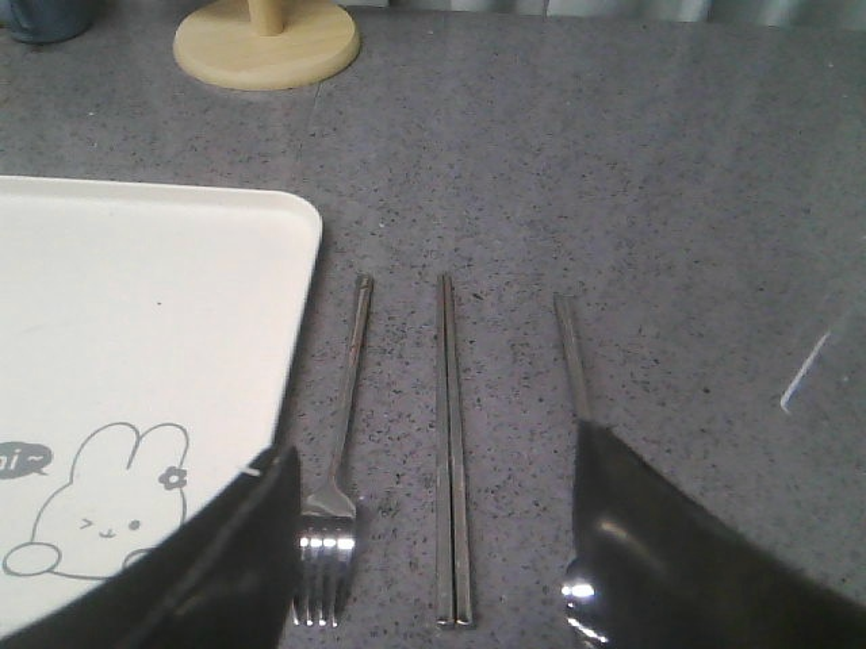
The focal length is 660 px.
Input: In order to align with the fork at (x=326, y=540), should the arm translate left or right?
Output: Left.
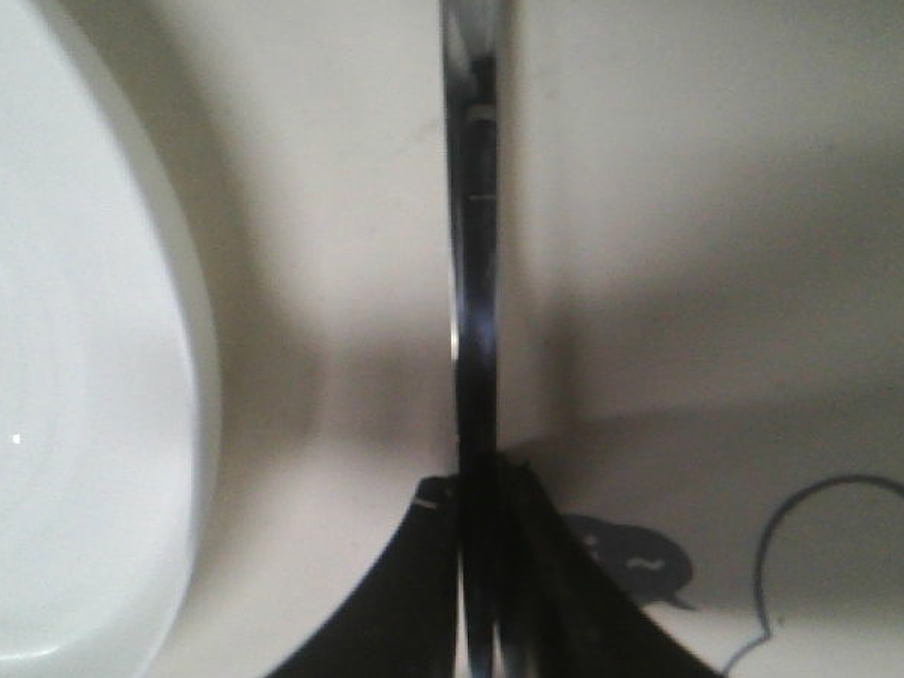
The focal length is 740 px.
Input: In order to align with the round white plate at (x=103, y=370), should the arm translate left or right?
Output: Left.
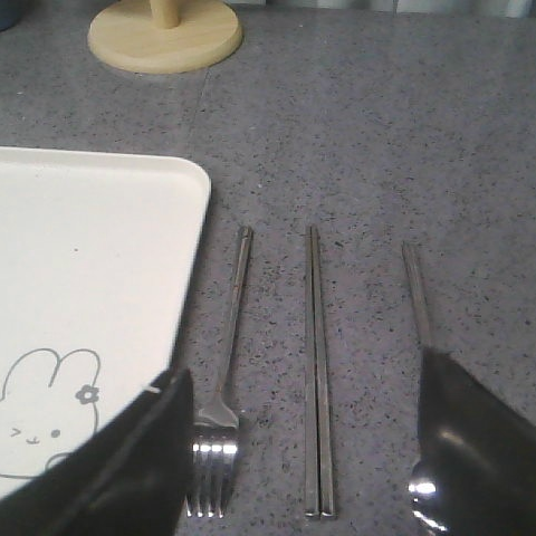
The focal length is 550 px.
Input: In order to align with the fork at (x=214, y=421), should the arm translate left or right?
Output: Left.
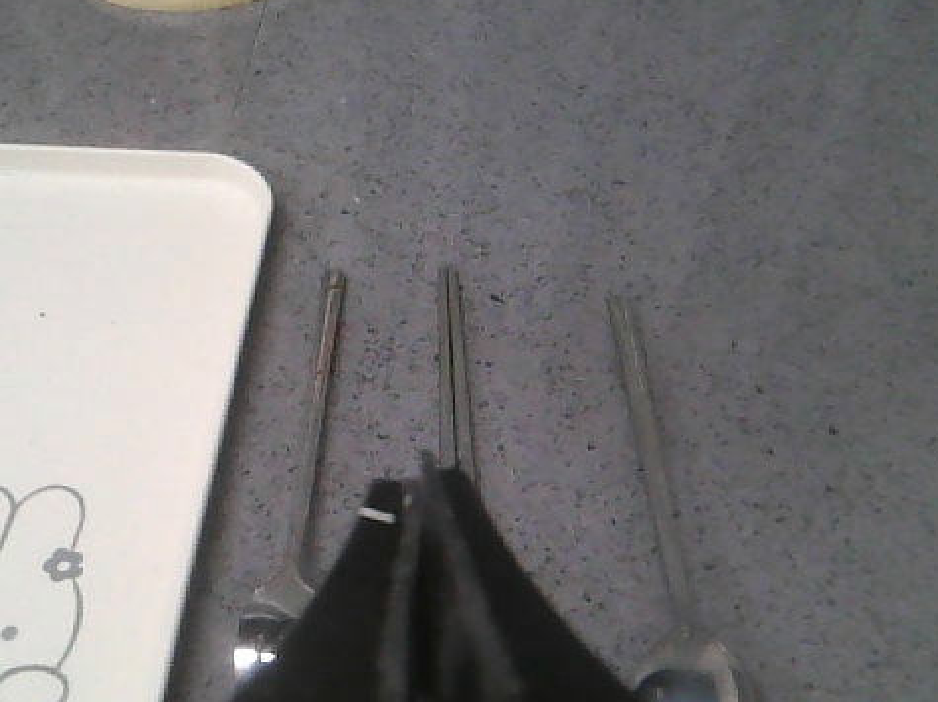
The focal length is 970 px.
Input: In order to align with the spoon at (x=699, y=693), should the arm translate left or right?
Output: Right.
